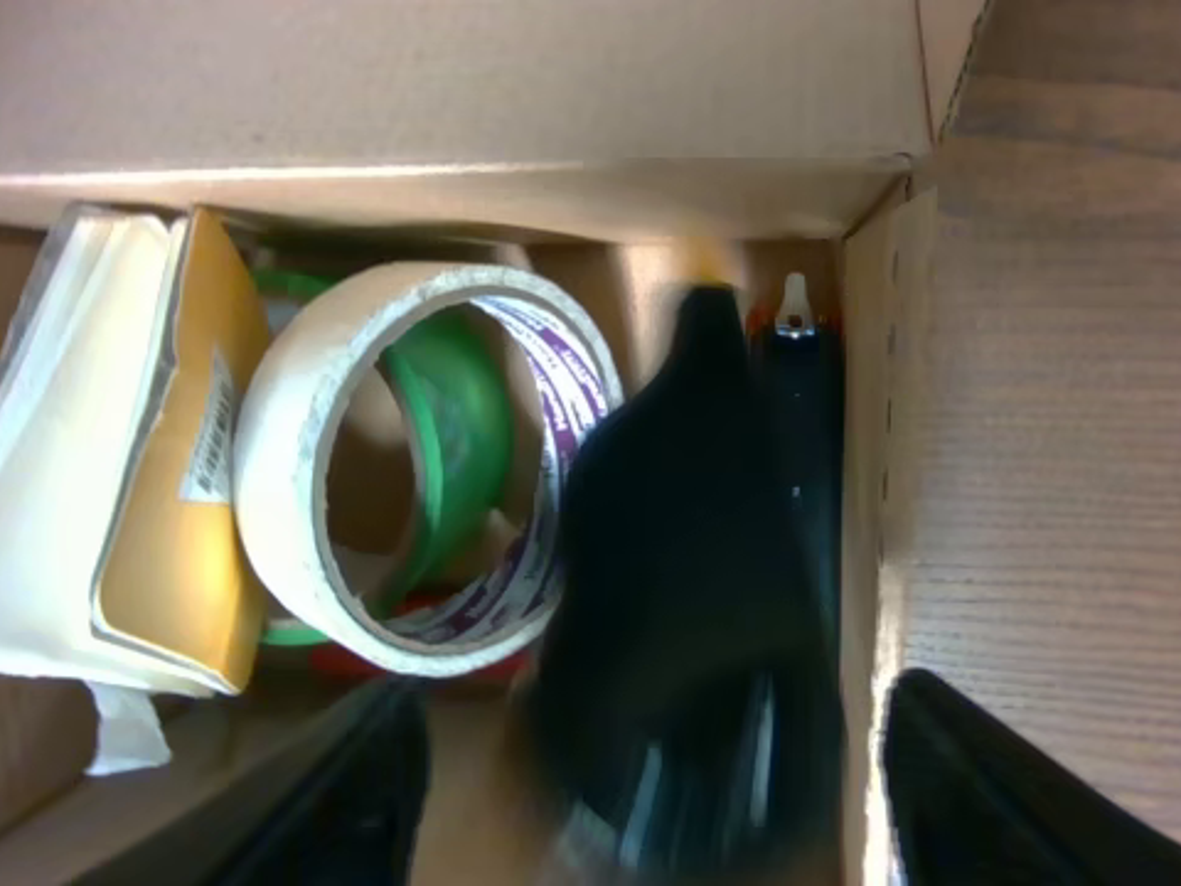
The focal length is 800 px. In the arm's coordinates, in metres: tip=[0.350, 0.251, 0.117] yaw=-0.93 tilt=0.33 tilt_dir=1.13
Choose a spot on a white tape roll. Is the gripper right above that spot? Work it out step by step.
White tape roll: pixel (461, 636)
Going straight down, the gripper lands at: (706, 572)
Error right in the image ≈ -0.058 m
Error up in the image ≈ -0.023 m
Image right, in the arm's axes = (cos(yaw), sin(yaw)) = (cos(-0.93), sin(-0.93)) = (0.598, -0.802)
Image up, in the arm's axes = (-sin(yaw), cos(yaw)) = (0.802, 0.598)
Move = error right · image right + error up · image up = -0.058 · (0.598, -0.802) + (-0.023) · (0.802, 0.598) = (-0.053, 0.033) m
Target = tip + move = (0.350, 0.251) + (-0.053, 0.033) = (0.297, 0.284) m
Distance to move = √((-0.053)² + 0.033²) = 0.062 m
Lined up (within 0.02 m)? 0.062 ≥ 0.02, so no
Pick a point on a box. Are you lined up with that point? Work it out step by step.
Box: pixel (576, 126)
Going straight down, the gripper lands at: (706, 572)
Error right in the image ≈ -0.017 m
Error up in the image ≈ 0.076 m
Image right, in the arm's axes = (cos(yaw), sin(yaw)) = (cos(-0.93), sin(-0.93)) = (0.598, -0.802)
Image up, in the arm's axes = (-sin(yaw), cos(yaw)) = (0.802, 0.598)
Move = error right · image right + error up · image up = -0.017 · (0.598, -0.802) + 0.076 · (0.802, 0.598) = (0.051, 0.059) m
Target = tip + move = (0.350, 0.251) + (0.051, 0.059) = (0.401, 0.310) m
Distance to move = √(0.051² + 0.059²) = 0.078 m
Lined up (within 0.02 m)? 0.078 ≥ 0.02, so no
